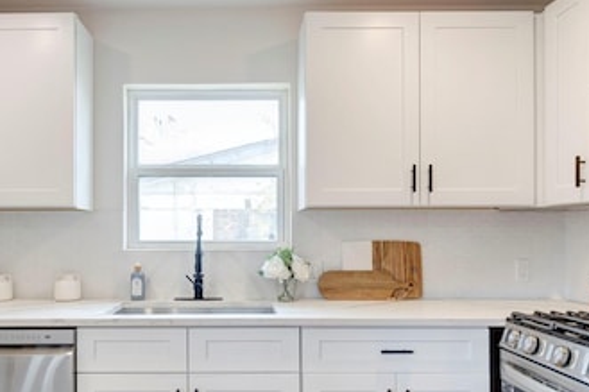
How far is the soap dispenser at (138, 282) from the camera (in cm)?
289.6
